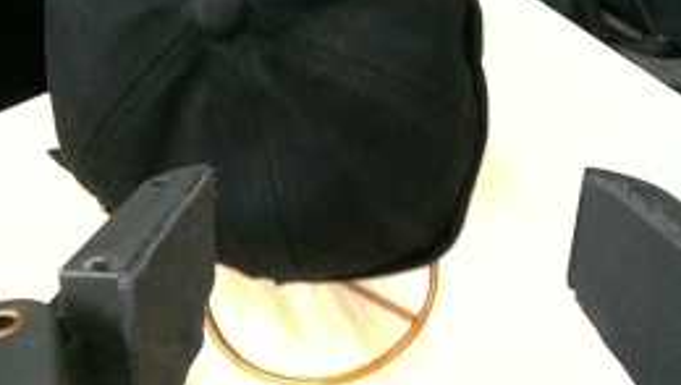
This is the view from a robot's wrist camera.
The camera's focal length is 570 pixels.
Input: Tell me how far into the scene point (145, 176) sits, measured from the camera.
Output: In this image, the depth of point (145, 176) is roughly 19.1 cm.
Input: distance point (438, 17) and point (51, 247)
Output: The Euclidean distance from point (438, 17) to point (51, 247) measures 34.8 cm.
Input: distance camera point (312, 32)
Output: Relative to the camera, point (312, 32) sits at a depth of 17.4 cm.
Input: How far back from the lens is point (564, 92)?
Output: The estimated depth of point (564, 92) from the camera is 45.5 cm.
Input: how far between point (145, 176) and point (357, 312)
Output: Measured in 3D, the distance from point (145, 176) to point (357, 312) is 20.4 cm.
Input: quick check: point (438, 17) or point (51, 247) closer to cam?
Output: Between point (438, 17) and point (51, 247), the one closer to the camera is point (438, 17).
